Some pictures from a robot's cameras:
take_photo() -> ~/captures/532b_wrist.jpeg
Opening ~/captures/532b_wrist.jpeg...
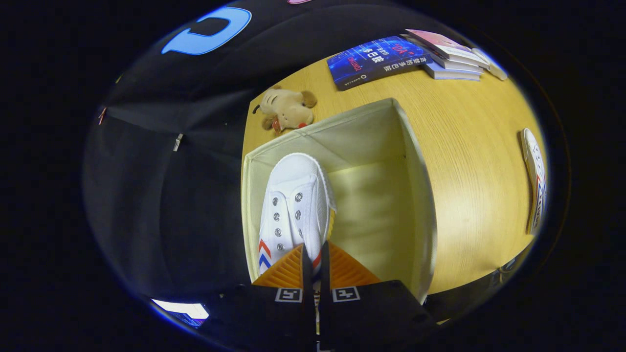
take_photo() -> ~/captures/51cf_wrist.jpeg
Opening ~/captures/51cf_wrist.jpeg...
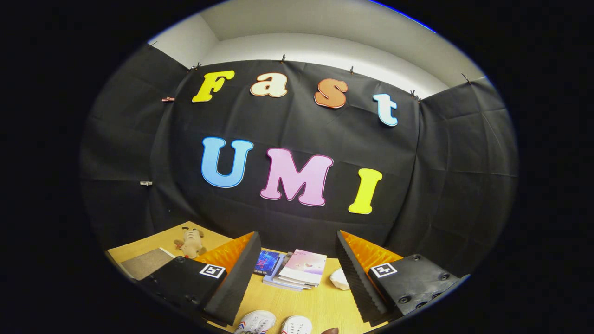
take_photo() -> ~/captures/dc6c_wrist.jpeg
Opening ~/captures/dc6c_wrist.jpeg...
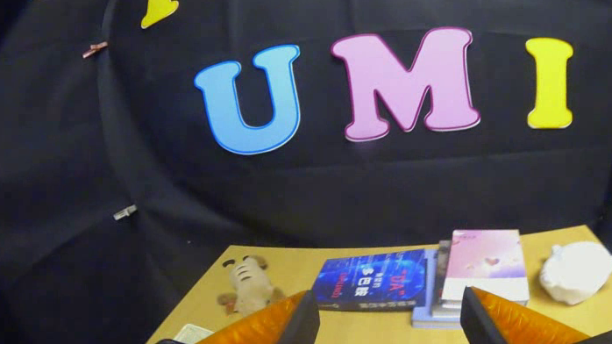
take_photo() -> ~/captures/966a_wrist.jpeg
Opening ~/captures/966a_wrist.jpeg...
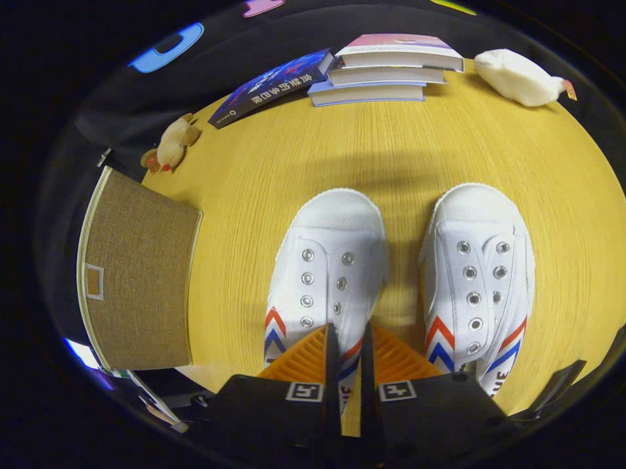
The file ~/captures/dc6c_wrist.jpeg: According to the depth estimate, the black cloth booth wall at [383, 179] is 77.7cm from the camera.
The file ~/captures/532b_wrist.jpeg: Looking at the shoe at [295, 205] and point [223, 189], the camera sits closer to the shoe at [295, 205].
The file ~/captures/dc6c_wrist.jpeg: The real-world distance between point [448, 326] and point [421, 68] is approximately 68.4cm.
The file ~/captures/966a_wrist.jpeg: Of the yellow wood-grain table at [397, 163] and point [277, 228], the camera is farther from point [277, 228].
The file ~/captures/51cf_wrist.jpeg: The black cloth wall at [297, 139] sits 81.5cm from the camera.
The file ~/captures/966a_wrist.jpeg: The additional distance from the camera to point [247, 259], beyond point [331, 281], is 9.2cm.
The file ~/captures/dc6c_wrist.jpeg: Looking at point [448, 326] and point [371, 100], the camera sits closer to point [448, 326].
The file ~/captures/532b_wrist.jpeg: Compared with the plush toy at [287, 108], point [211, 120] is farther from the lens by 36.0cm.
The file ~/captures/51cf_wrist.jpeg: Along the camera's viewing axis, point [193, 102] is 82.5cm out.
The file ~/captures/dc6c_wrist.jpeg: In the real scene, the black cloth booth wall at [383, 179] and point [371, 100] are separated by 25.2cm, point to point.
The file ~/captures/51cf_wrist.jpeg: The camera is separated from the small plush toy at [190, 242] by 50.2cm.
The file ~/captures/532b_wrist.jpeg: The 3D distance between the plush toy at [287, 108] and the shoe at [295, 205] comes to 32.0cm.
